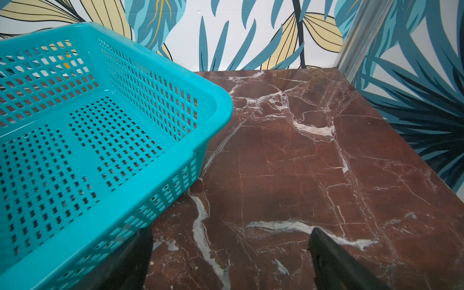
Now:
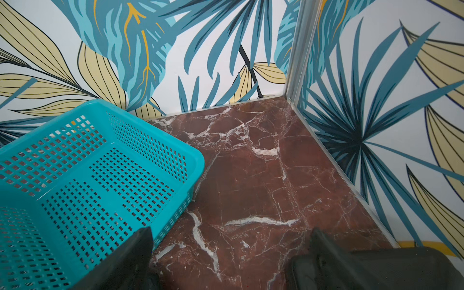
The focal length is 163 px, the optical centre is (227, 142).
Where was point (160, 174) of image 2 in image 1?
[158, 135]
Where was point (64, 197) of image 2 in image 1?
[26, 144]
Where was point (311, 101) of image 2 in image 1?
[379, 76]
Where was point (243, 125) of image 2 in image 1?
[280, 92]
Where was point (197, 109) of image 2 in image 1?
[219, 70]
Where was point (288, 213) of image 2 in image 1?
[358, 227]
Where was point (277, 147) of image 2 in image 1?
[331, 126]
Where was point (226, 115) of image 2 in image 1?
[257, 79]
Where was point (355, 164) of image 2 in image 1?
[462, 168]
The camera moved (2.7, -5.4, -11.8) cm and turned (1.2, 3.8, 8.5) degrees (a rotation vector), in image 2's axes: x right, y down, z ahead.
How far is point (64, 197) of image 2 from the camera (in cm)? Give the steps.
Match in image 1: (26, 144)
Lens distortion: small
With the camera's turn undone = (26, 144) rotated by (-1.2, -3.8, -8.5) degrees = (-1, 181)
Disparity in x = -1 - 64 = -65 px
Pixels from centre = -1 - 227 = -228 px
Depth = (focal length * move right - pixels from centre * move ahead) / disparity = (163 * 2.7 - (-228) * (-11.8)) / (-65) = (440.1 - 2690.4) / (-65) = -2250.3 / (-65) = 34.6 cm
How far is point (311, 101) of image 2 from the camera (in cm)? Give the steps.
Match in image 1: (379, 76)
Lens distortion: small
With the camera's turn undone = (379, 76) rotated by (-1.2, -3.8, -8.5) degrees = (349, 64)
Disparity in x = 349 - 311 = 38 px
Pixels from centre = 349 - 227 = 122 px
Depth = (focal length * move right - pixels from centre * move ahead) / disparity = (163 * 2.7 - 122 * (-11.8)) / 38 = (440.1 - (-1439.6)) / 38 = 1879.7 / 38 = 49.5 cm
